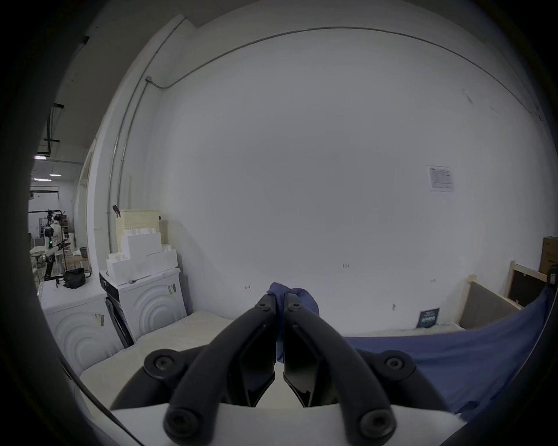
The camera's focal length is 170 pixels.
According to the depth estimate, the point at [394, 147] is 29.6in from the camera.
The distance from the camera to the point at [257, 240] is 41.0in.
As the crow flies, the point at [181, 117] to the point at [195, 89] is 15.0in.
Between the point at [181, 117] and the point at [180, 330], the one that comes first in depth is the point at [180, 330].
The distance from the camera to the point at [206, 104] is 46.7in.
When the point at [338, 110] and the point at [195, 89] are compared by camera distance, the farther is the point at [195, 89].
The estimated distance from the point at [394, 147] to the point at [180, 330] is 69.3in.
